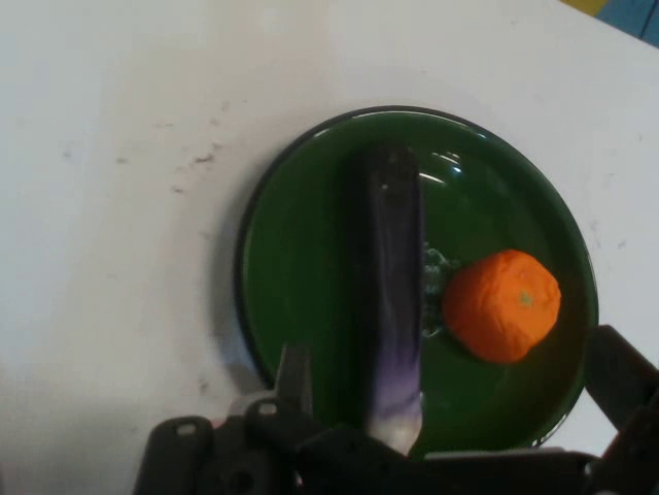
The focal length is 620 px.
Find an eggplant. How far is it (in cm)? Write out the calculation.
Pixel: (392, 284)
Edges: (367, 300), (422, 299)
Span in the image = sqrt((422 - 367)^2 + (300 - 299)^2) = 55 px
Real span: about 3.0 cm
Depth = focal length * real span / span in the image = 620 * 3.0 / 55 = 33.8 cm
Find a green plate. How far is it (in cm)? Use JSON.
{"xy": [490, 203], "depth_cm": 41.6}
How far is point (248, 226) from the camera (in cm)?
33.9
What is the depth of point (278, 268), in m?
0.356
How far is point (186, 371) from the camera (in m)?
0.343
